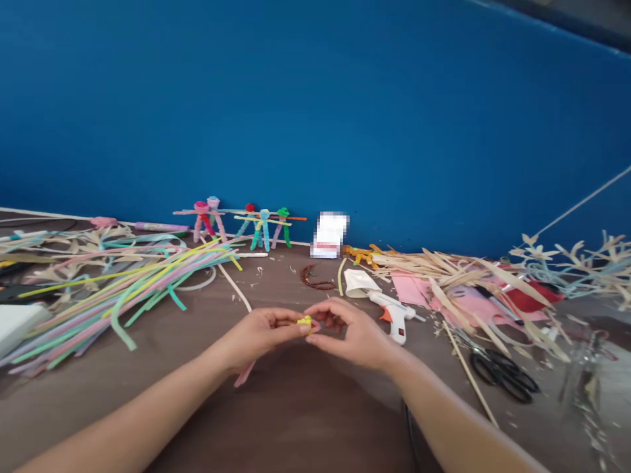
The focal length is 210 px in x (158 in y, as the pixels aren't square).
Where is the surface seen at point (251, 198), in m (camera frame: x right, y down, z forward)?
(-0.453, -0.363, 1.506)

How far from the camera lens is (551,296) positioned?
460mm

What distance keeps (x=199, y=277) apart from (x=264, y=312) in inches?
8.62

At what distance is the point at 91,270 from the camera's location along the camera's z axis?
0.371 meters

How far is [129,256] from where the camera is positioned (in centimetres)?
41.3

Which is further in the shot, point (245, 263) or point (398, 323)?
point (245, 263)

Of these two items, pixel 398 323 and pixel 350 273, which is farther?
pixel 350 273

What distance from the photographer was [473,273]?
22.00 inches

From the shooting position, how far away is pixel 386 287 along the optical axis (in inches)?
19.45

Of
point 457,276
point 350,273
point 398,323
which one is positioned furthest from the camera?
point 457,276

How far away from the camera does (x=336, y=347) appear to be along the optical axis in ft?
0.817

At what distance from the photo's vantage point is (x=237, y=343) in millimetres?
235

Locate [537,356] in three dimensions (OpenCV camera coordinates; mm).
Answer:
(426, 306, 410)

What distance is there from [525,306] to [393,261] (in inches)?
13.77

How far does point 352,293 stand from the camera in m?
0.443

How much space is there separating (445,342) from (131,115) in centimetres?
219.4

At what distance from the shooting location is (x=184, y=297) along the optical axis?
37.8 cm

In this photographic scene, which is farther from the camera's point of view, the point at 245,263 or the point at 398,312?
the point at 245,263

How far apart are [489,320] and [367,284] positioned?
282mm

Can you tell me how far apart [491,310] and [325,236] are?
436mm

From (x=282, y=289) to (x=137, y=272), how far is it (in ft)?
0.818

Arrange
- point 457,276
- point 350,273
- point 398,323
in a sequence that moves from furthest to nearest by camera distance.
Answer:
1. point 457,276
2. point 350,273
3. point 398,323

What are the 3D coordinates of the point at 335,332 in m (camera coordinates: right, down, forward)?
(0.029, 0.181, 0.303)
